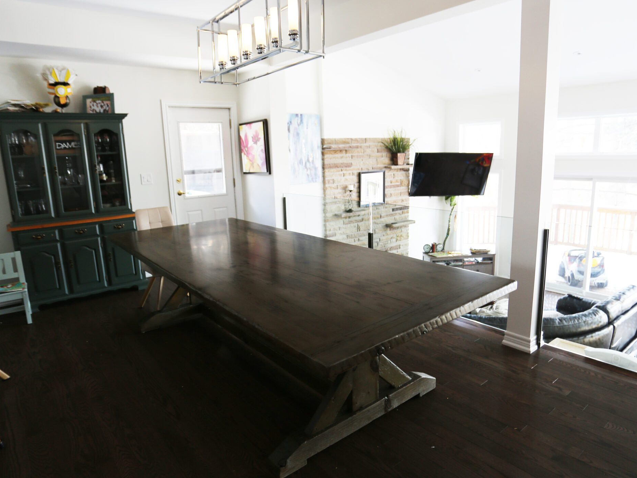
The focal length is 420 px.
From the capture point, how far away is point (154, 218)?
4148 millimetres

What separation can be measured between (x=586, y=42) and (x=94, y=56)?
506 cm

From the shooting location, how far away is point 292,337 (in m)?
1.49

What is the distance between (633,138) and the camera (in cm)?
566

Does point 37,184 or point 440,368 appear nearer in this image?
point 440,368

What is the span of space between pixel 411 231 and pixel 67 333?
3.17 metres

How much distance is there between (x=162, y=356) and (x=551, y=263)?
305 centimetres

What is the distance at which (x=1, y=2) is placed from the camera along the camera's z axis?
3.31 m

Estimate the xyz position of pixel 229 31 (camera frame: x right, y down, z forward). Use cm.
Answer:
(-53, -124, 250)

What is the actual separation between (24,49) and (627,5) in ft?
17.4

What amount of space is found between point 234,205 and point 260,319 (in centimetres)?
397

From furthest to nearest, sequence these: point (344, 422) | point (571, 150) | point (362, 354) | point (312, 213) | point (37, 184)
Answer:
point (571, 150) > point (312, 213) > point (37, 184) > point (344, 422) > point (362, 354)

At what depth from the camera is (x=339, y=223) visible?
471 centimetres

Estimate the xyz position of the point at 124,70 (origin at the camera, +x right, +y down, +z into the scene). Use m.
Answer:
(-2.03, -1.77, 4.43)

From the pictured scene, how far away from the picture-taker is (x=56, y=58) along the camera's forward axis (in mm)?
4016

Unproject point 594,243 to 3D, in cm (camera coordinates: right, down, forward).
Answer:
(257, 4, 385)

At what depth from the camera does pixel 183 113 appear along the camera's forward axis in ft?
16.1

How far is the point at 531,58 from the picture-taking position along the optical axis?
2534mm

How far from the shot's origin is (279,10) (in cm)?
210

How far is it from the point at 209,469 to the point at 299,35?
6.85 ft

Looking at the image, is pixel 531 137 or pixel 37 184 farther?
pixel 37 184

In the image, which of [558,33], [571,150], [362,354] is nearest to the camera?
[362,354]

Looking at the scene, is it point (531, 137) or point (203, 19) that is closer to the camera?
point (531, 137)
